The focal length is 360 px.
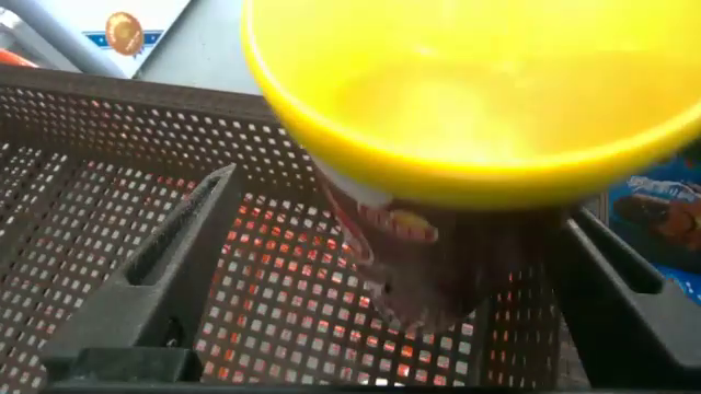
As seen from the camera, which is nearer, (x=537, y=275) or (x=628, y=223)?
(x=537, y=275)

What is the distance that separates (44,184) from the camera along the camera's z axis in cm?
32.1

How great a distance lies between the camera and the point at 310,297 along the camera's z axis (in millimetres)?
253

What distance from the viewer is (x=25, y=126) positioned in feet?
1.02

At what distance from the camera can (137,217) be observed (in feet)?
0.97

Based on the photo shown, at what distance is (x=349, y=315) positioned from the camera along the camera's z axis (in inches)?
9.62

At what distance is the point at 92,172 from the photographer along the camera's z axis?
1.054 ft

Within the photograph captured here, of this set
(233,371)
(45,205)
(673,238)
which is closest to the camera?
(233,371)

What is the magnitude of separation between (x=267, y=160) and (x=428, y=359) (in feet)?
0.56

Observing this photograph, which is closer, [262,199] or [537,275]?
[537,275]

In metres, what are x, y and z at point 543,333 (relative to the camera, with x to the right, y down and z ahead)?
(0.091, 0.061, 0.170)

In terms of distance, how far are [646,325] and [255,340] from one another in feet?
0.73

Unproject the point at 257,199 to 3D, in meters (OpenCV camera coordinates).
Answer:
(-0.075, -0.003, 0.292)

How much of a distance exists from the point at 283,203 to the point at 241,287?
71 millimetres

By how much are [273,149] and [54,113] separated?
0.628 ft

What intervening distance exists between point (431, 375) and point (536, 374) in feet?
0.23

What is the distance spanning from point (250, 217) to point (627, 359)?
249 mm

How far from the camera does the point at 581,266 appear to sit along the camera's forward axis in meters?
0.09

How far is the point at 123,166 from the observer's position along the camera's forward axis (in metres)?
0.32

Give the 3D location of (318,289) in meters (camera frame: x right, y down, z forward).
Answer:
(-0.023, 0.060, 0.255)

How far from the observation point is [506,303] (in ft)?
0.70

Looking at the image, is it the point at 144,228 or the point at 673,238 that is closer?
the point at 144,228

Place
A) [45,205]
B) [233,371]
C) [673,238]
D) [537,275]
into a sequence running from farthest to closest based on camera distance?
1. [673,238]
2. [45,205]
3. [233,371]
4. [537,275]
